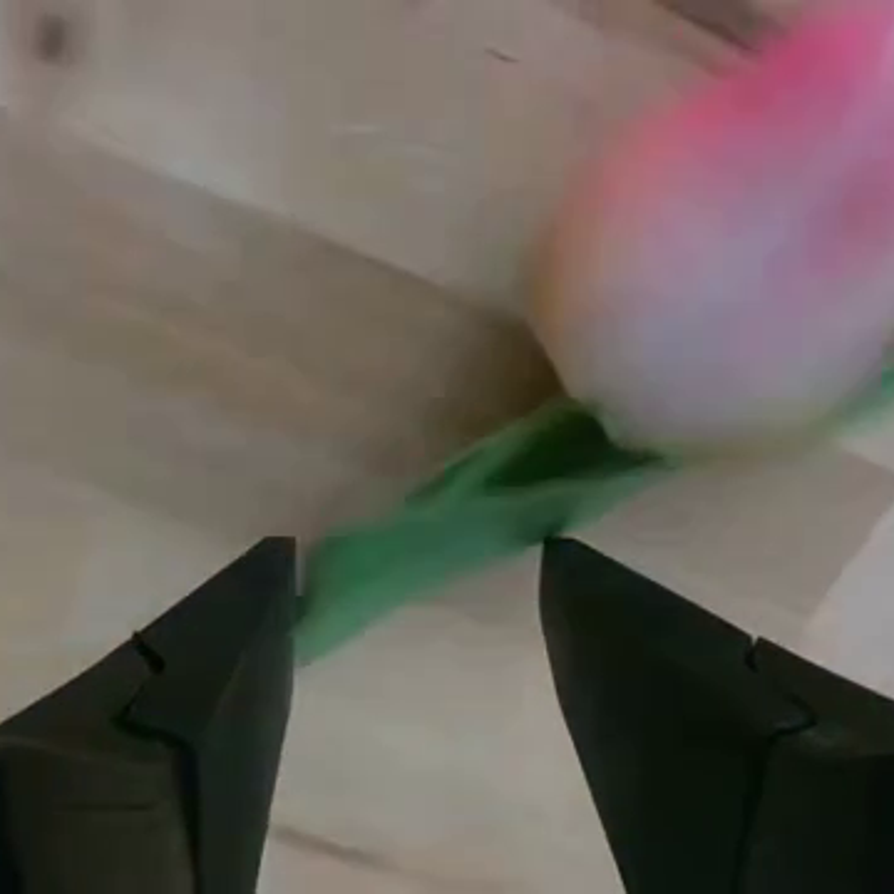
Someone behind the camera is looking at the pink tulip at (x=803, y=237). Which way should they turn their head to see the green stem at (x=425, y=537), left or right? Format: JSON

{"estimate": "left"}

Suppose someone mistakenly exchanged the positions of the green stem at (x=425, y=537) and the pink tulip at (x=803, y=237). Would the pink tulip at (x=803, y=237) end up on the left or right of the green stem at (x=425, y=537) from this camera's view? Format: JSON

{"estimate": "left"}

